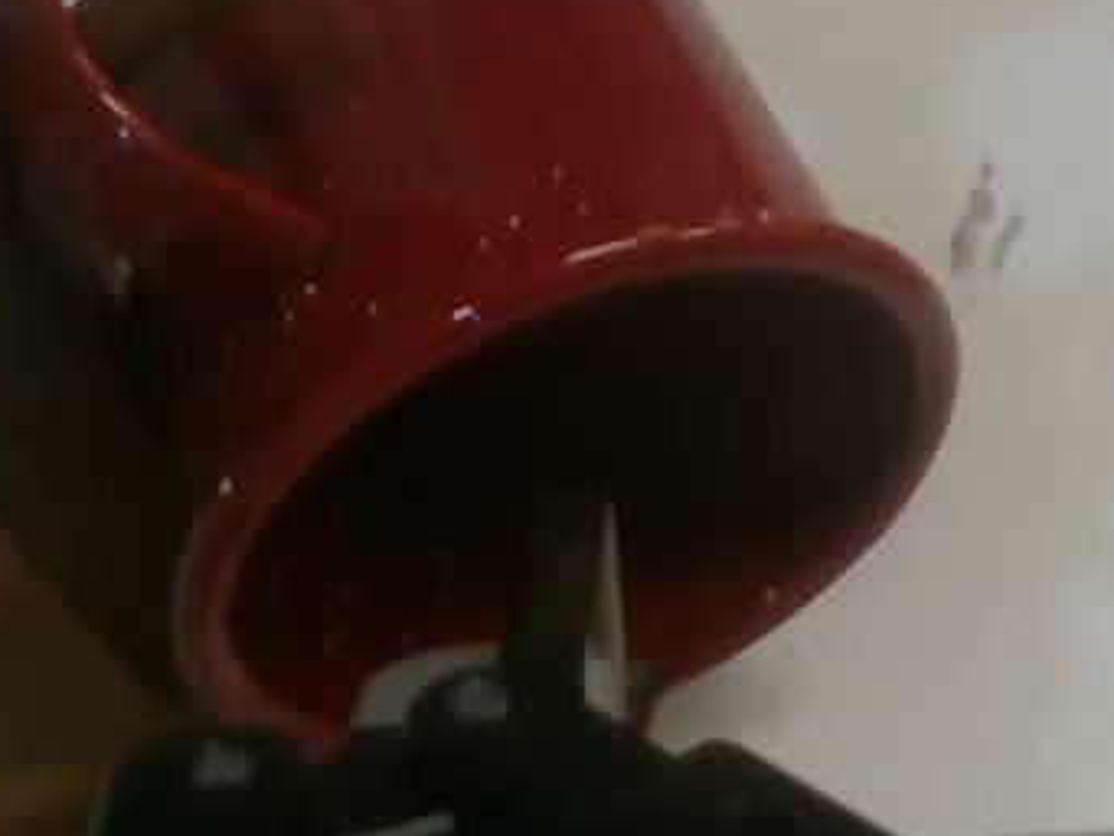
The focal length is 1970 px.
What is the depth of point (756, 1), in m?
0.388
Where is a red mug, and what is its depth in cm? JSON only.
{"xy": [462, 220], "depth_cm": 21.2}
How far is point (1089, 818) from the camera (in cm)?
30.2
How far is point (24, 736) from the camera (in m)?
0.301
